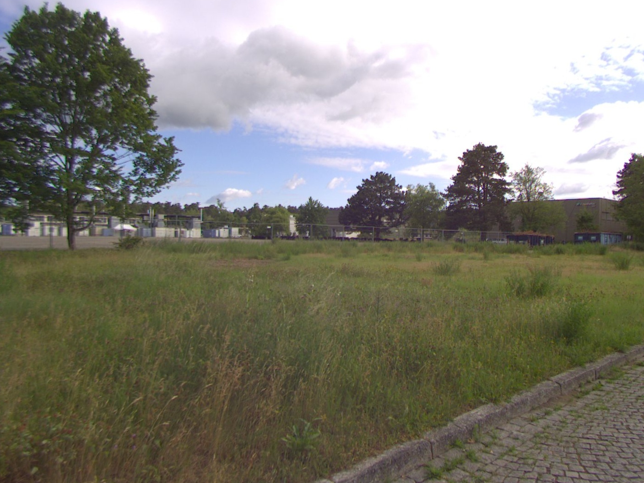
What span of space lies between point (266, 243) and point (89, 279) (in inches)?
688

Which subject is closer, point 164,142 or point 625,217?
point 164,142

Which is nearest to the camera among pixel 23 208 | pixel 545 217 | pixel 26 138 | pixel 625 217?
pixel 23 208

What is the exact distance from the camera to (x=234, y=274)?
43.7ft

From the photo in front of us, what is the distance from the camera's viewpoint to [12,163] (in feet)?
63.3

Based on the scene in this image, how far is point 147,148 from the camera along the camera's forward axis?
22.0 metres

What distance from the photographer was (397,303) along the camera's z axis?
7.49 meters

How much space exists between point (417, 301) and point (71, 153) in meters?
18.7

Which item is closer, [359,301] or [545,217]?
[359,301]

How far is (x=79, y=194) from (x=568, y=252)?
29.9 metres

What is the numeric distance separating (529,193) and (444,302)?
80.0 metres

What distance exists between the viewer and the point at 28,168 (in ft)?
65.8

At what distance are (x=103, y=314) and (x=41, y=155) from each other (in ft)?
54.5

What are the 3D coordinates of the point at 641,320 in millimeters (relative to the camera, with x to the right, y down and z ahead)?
(5096, 1220, 7123)

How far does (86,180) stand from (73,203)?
8.29 ft

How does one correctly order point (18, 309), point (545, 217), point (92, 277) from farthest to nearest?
point (545, 217) > point (92, 277) > point (18, 309)

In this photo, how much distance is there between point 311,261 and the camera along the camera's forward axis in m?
19.4

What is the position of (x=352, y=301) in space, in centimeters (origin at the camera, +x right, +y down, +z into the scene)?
(52, 96, 756)

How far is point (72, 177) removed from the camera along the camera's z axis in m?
19.5

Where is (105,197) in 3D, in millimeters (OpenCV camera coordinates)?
(-9419, -1838, 20020)

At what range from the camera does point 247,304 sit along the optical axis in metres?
6.65

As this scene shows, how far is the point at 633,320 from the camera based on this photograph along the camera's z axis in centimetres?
717

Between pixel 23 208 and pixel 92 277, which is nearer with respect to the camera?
pixel 92 277
